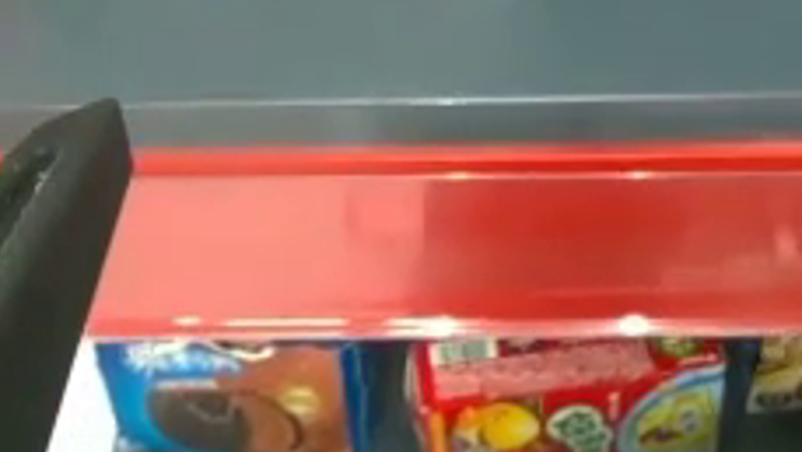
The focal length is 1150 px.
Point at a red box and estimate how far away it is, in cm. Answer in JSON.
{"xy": [537, 411], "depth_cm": 52.5}
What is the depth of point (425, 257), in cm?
22.0
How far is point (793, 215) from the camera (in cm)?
21.3
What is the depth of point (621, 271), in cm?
21.9
